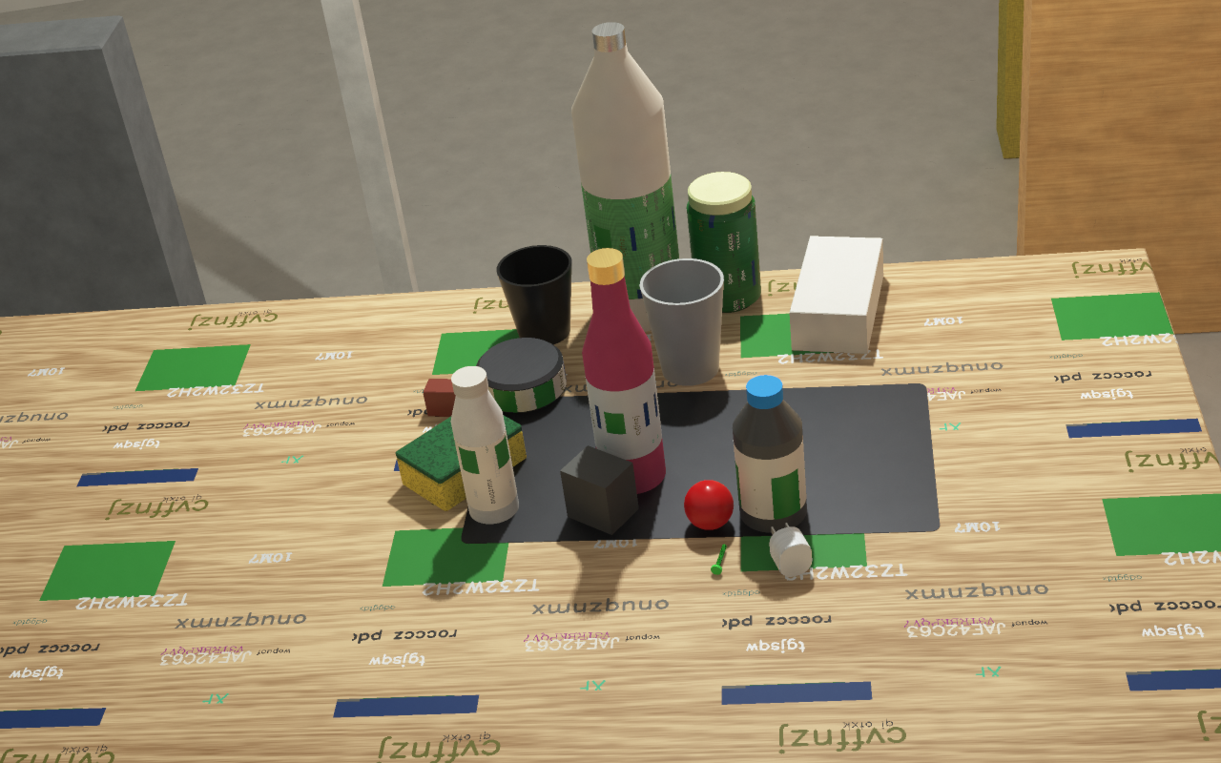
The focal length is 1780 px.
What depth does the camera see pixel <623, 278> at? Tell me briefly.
Approximately 1.5 metres.
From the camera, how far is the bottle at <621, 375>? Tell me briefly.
Looks like 1.5 metres.
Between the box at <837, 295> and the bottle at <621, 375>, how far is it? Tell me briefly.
0.3 metres or so.
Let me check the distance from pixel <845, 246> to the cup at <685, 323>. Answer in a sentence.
It's about 0.2 metres.
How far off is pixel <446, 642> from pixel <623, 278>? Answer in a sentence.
It's about 0.3 metres.
